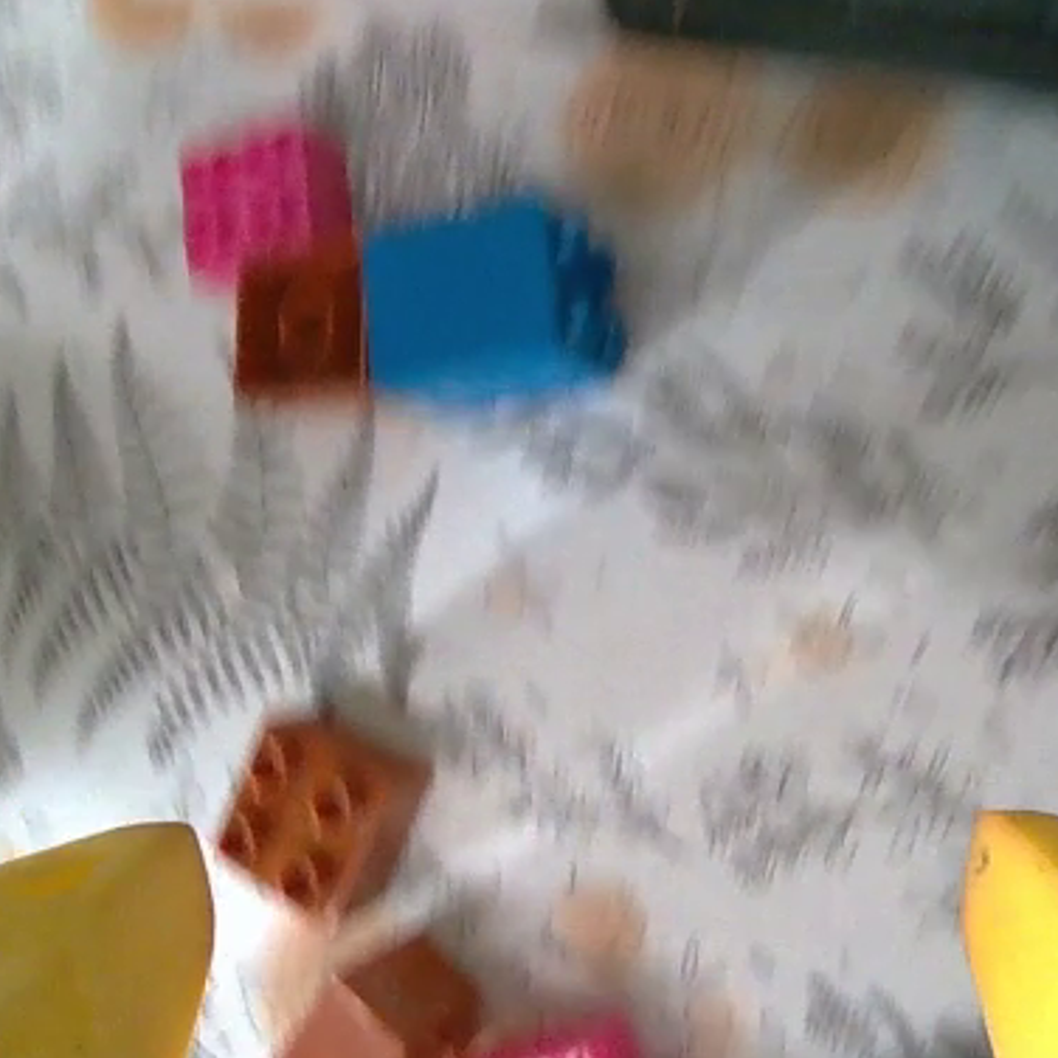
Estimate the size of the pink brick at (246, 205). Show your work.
Actual span ≈ 3.7 cm
Opposite edges: (184, 225), (345, 174)
Apparent span = √((345 − 184)² + (225 − 174)²) = 169 px
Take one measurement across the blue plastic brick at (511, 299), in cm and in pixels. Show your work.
Actual span ≈ 4.8 cm
Opposite edges: (367, 322), (612, 283)
Apparent span = √((612 − 367)² + (322 − 283)²) = 248 px
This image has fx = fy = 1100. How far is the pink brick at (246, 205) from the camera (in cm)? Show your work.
Distance = focal length × actual span ÷ apparent span = 1100 × 3.7 ÷ 169 = 24.1 cm
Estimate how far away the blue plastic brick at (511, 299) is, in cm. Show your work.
Distance = focal length × actual span ÷ apparent span = 1100 × 4.8 ÷ 248 = 21.3 cm
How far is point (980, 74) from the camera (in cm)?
17.8
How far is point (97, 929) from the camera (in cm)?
7.4
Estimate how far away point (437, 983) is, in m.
0.210
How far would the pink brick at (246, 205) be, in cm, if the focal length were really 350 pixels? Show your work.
Distance = focal length × actual span ÷ apparent span = 350 × 3.7 ÷ 169 = 7.7 cm
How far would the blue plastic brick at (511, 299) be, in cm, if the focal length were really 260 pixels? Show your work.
Distance = focal length × actual span ÷ apparent span = 260 × 4.8 ÷ 248 = 5.0 cm
